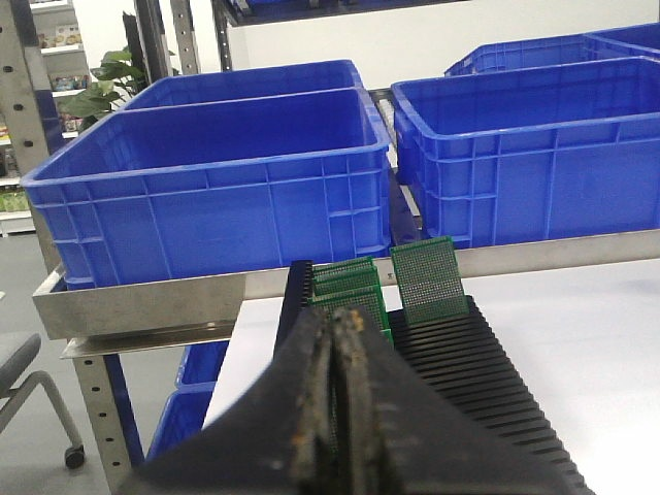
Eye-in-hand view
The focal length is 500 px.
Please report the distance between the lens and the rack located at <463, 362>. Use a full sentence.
Relative to the camera, the rack located at <463, 362> sits at a depth of 40.7 cm.

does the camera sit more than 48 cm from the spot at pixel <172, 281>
yes

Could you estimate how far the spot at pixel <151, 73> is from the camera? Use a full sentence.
The depth of the spot at pixel <151, 73> is 127.1 cm.

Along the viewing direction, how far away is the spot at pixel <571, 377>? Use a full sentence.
The spot at pixel <571, 377> sits 42.6 cm from the camera.

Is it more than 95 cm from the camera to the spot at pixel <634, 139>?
no

